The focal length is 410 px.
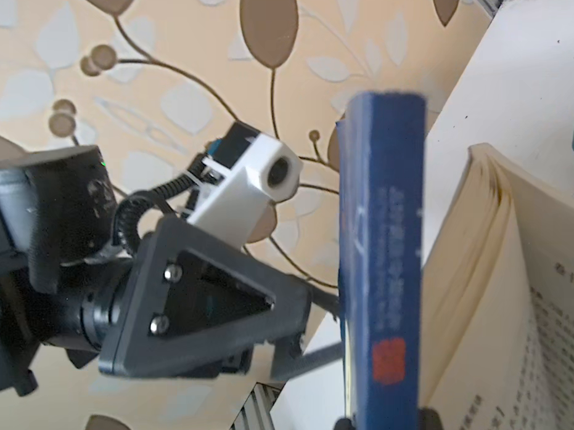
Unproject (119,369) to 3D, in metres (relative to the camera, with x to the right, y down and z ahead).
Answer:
(-0.068, 0.062, 0.199)

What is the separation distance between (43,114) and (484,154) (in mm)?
560

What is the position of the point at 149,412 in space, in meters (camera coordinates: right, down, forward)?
(-0.201, 0.284, 0.706)

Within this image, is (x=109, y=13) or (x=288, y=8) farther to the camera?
(x=288, y=8)

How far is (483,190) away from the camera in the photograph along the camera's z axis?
0.417ft

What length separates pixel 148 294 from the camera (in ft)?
0.667

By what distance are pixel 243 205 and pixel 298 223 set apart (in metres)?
0.390

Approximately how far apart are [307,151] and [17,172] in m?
0.442

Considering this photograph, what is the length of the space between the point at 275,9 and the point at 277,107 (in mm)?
125

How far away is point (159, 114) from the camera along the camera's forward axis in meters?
0.592

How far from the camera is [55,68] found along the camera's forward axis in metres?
0.554

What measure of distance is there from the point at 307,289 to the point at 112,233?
142mm

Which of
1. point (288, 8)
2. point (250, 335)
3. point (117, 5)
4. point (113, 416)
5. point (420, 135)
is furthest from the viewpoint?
point (113, 416)

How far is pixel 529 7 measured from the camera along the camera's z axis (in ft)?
1.683

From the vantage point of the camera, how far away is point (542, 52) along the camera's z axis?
1.491ft

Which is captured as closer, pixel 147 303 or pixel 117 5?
pixel 147 303

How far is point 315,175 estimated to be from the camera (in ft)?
2.180

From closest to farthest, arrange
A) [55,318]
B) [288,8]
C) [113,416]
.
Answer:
[55,318] < [288,8] < [113,416]

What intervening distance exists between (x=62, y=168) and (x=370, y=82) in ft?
1.623

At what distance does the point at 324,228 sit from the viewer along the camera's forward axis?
69.1 centimetres

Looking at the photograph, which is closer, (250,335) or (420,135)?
(420,135)

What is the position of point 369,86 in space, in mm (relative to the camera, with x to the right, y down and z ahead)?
(136, -193, 649)

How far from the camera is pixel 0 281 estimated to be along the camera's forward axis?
279 mm
